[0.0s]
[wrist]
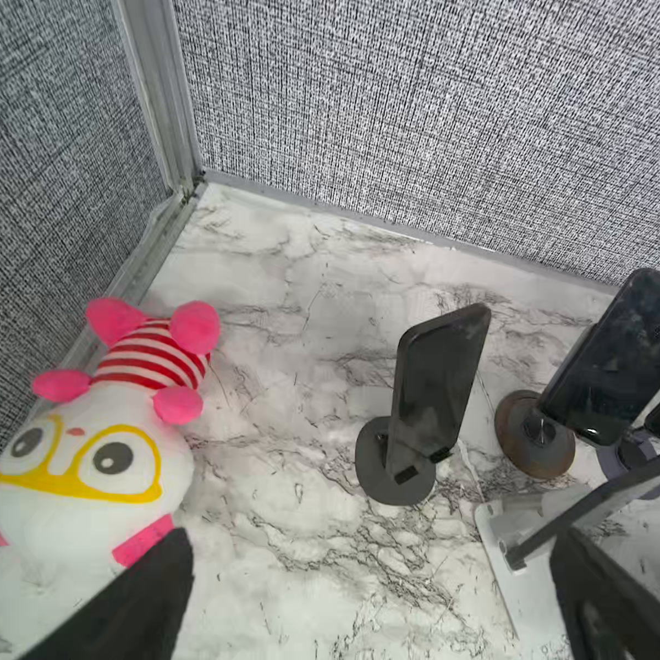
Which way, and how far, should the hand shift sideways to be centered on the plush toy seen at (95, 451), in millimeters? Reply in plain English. 180 millimetres to the left or so.
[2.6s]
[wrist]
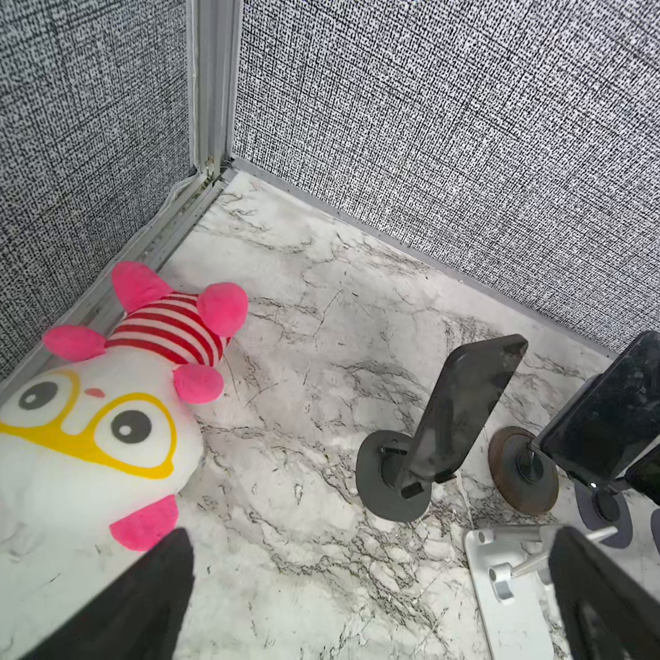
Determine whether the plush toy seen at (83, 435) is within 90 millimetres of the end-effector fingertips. no
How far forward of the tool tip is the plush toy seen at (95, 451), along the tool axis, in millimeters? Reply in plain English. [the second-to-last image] 128 millimetres more.
